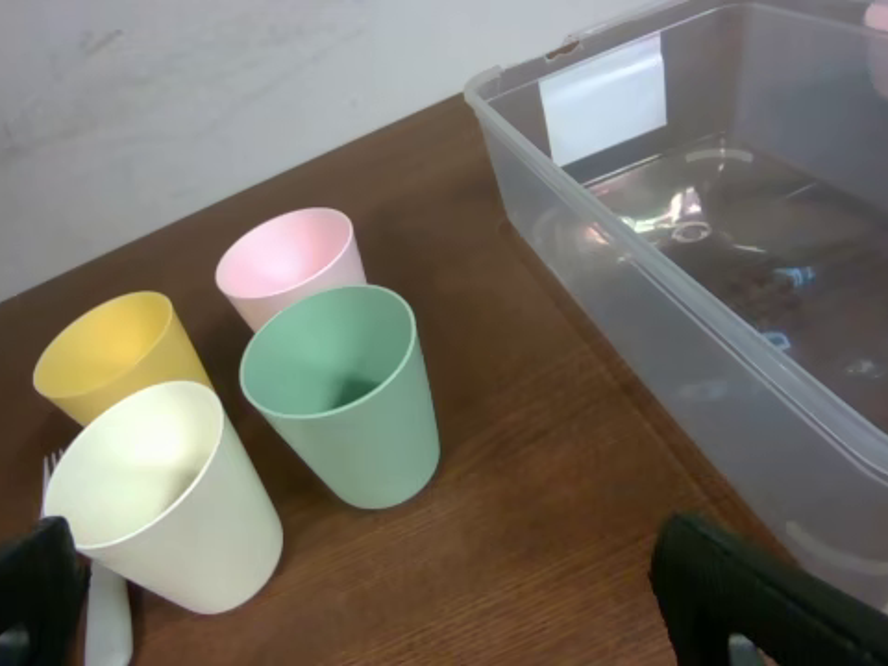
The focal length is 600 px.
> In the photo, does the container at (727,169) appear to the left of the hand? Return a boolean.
False
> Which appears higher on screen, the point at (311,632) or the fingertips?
The fingertips
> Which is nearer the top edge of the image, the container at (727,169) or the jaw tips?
The container at (727,169)
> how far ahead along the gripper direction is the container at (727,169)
320 millimetres
